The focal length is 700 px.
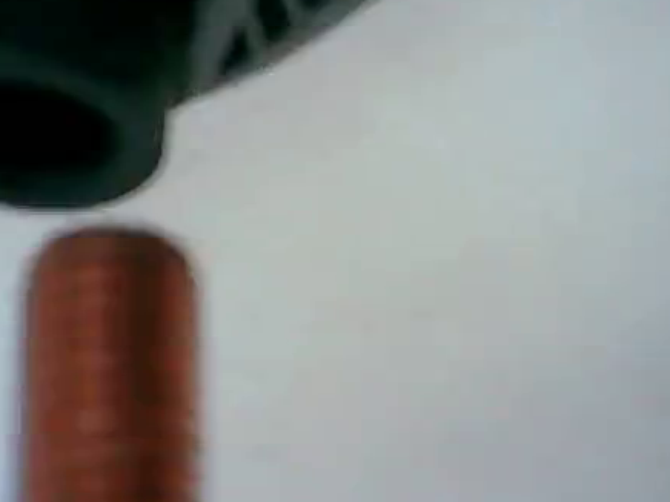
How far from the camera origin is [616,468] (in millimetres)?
236

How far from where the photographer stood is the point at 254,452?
9.00 inches

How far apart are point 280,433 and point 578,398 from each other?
0.11 metres

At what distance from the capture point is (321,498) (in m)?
0.22

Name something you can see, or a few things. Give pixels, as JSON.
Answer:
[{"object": "dark sleeve", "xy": [28, 120]}]

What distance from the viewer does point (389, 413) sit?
0.24 metres

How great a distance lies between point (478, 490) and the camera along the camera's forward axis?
0.23 metres

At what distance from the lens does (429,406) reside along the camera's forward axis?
0.815 feet

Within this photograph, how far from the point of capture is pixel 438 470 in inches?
9.13

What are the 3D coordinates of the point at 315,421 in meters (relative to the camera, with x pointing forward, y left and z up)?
(0.240, 0.007, -0.059)

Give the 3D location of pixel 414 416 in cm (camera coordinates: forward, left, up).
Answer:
(24.5, -2.8, -5.9)

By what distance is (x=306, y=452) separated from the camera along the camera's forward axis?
0.758 ft
